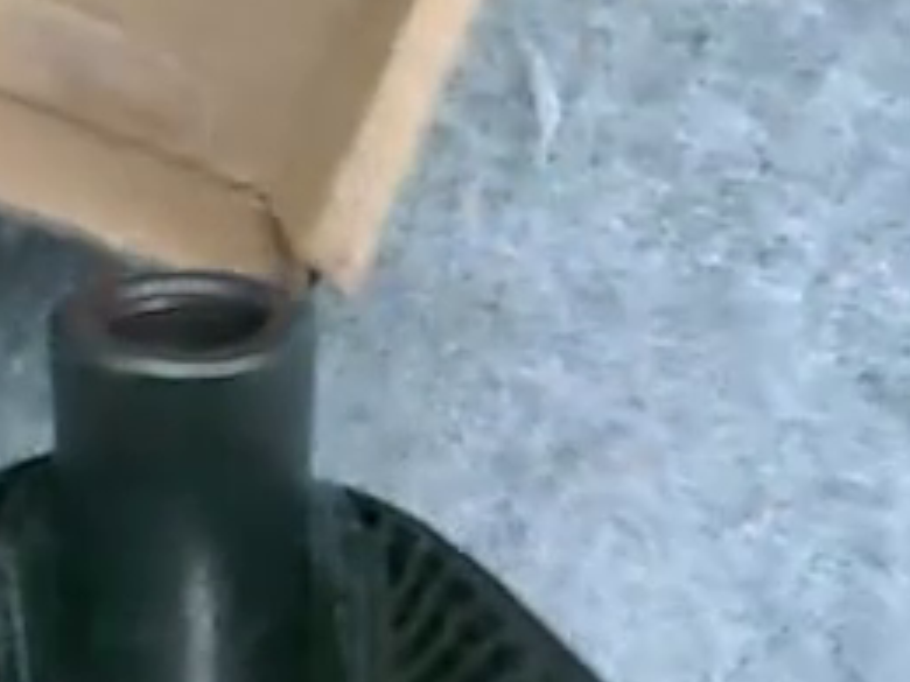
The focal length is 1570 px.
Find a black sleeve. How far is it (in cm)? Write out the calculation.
Position in the image: (173, 498)
Edge pixels: (57, 540), (313, 540)
Size in the image = 313 - 57 = 256 px
Real size ≈ 1.8 cm
Depth = focal length · real size / size in the image = 1570 · 1.8 / 256 = 11.0 cm
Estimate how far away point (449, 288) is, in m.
0.165
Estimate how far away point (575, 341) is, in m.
0.166
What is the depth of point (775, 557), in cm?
16.8
